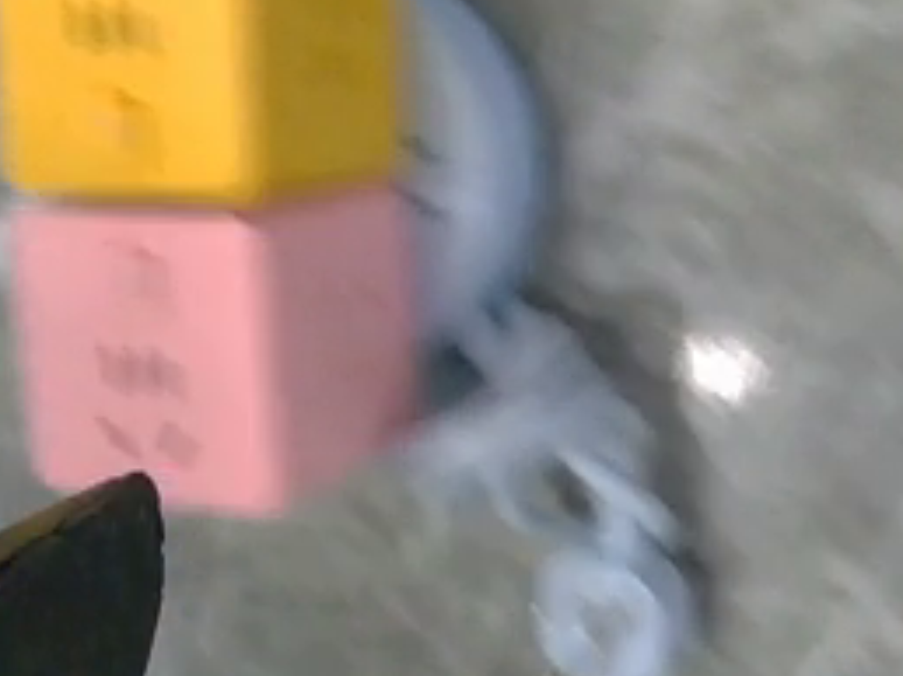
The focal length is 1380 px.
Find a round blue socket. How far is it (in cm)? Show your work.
Position in the image: (474, 176)
Opposite edges: (477, 15), (477, 320)
Size in the image = 320 - 15 = 305 px
Physical size ≈ 7.0 cm
Distance from the camera = focal length * physical size / size in the image = 1380 * 7.0 / 305 = 31.7 cm
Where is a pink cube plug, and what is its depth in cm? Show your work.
Position in the image: (225, 352)
Opposite edges: (21, 365), (413, 346)
Size in the image = sqrt((413 - 21)^2 + (365 - 346)^2) = 392 px
Physical size ≈ 8.1 cm
Distance from the camera = focal length * physical size / size in the image = 1380 * 8.1 / 392 = 28.5 cm
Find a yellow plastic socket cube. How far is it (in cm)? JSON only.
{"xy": [194, 26], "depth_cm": 24.7}
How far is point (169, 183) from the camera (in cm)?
25.6
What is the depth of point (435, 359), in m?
0.32
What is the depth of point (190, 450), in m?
0.27
